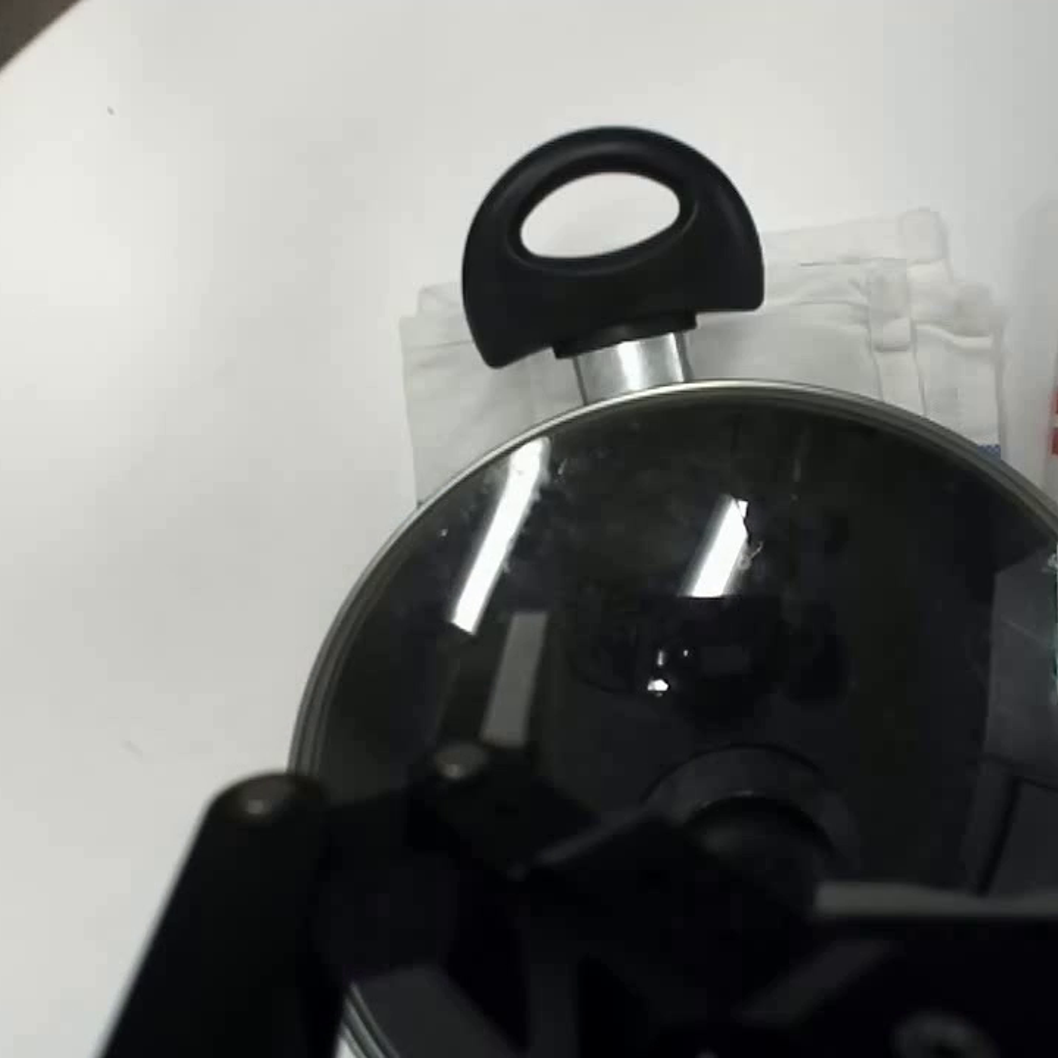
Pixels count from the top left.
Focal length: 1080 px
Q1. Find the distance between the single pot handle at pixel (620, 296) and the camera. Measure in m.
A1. 0.292 meters.

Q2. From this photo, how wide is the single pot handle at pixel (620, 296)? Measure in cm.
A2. 5.6 centimeters.

